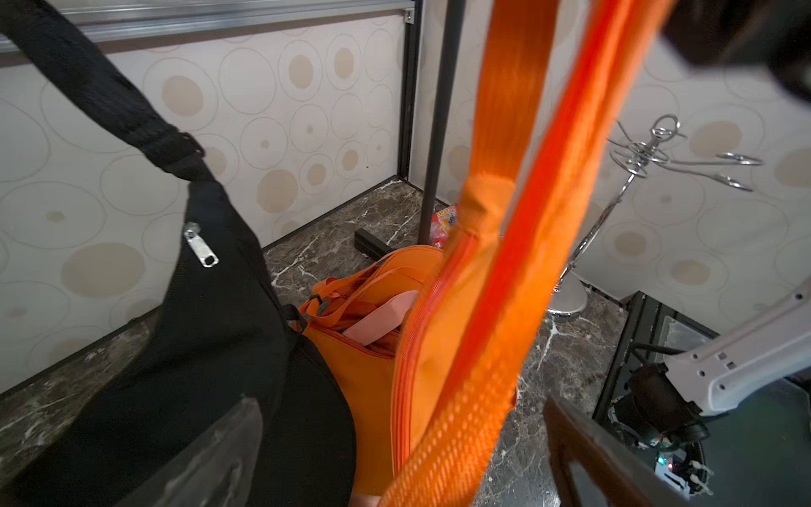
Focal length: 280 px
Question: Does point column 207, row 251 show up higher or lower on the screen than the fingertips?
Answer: Higher

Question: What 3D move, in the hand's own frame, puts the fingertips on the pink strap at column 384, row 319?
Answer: Left 2.8 cm, then down 20.6 cm, then forward 29.9 cm

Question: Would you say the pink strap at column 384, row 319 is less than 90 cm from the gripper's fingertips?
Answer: Yes

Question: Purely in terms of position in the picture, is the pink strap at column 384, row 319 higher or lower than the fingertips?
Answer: Higher

